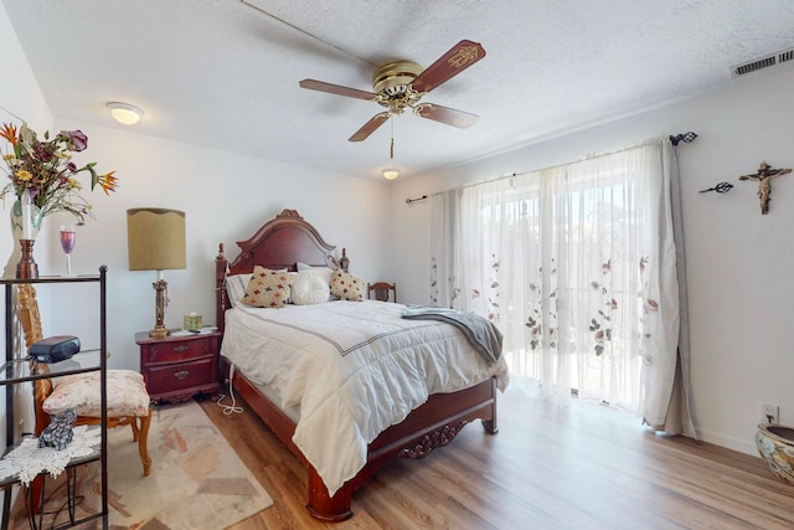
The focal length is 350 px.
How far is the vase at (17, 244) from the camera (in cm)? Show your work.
Edge pixels: (19, 200), (12, 278)
Real size ~ 35.8 cm
Size in pixels = sqrt((19 - 12)**2 + (278 - 200)**2) = 78 px
Depth = focal length * real size / size in pixels = 350 * 35.8 / 78 = 160.6 cm
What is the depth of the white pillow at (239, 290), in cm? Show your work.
Edge pixels: (237, 274), (237, 306)
Real size ~ 32.4 cm
Size in pixels = 306 - 274 = 32 px
Depth = focal length * real size / size in pixels = 350 * 32.4 / 32 = 354.4 cm
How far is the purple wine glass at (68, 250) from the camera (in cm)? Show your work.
Edge pixels: (67, 225), (67, 275)
Real size ~ 23.4 cm
Size in pixels = 275 - 225 = 50 px
Depth = focal length * real size / size in pixels = 350 * 23.4 / 50 = 163.8 cm
